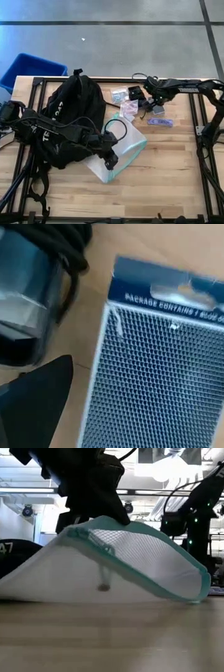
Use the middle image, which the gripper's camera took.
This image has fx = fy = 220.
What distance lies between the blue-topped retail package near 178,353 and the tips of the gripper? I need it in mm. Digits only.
24
